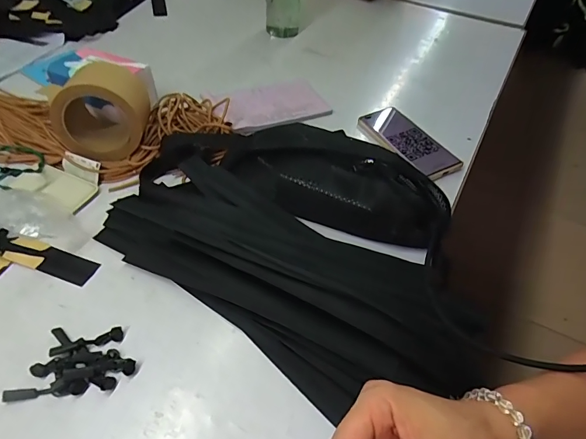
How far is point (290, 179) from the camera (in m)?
0.45
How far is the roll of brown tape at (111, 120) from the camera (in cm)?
50.3
